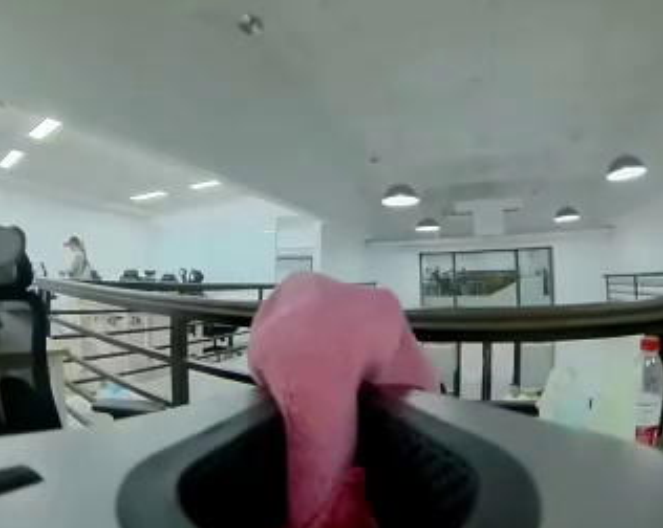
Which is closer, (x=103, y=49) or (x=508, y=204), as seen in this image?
(x=103, y=49)

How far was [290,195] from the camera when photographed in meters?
4.43

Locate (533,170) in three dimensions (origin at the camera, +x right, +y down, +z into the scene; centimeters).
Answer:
(388.1, -171.3, 530.1)

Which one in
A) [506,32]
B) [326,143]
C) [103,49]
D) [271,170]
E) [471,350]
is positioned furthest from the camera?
[471,350]

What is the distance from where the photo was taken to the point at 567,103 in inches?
132.06

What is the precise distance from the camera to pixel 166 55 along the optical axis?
237.0 cm

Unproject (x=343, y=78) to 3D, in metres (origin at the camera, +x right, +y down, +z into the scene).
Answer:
(0.137, -2.233, 3.449)

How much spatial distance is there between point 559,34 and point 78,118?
178.49 inches

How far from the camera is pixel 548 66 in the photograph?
2.80 m

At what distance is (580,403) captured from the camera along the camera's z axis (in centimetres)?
34.3

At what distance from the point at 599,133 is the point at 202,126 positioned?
5.57 metres

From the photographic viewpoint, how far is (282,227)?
21.028ft

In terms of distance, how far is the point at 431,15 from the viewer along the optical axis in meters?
2.42

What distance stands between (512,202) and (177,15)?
6249 mm

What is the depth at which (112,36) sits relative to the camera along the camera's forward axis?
6.299 feet

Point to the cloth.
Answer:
(322, 386)

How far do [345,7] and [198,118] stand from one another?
1798 mm

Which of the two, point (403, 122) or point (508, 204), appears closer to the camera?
point (403, 122)
